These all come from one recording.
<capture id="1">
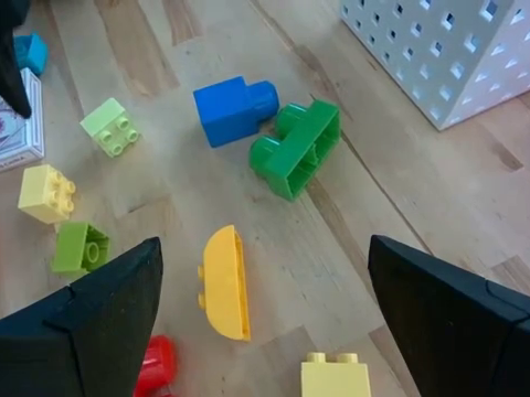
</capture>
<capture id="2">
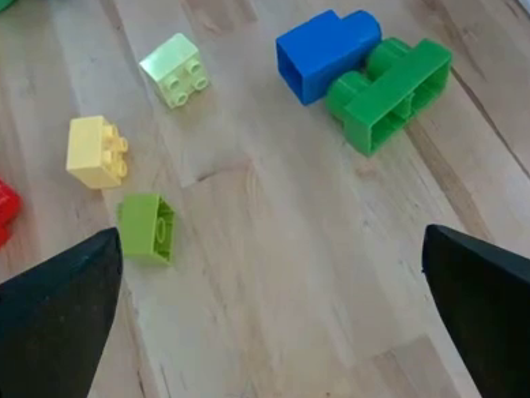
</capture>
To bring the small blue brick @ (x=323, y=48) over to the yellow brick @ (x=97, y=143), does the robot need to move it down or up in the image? Down.
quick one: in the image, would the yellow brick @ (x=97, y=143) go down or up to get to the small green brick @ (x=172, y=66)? Up.
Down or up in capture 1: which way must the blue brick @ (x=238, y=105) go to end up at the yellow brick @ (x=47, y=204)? Down.
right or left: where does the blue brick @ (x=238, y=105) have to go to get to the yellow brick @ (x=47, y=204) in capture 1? Left.
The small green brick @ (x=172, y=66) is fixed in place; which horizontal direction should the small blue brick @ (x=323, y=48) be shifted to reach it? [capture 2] Left.
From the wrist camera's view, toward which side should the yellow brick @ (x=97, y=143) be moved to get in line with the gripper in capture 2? Right.
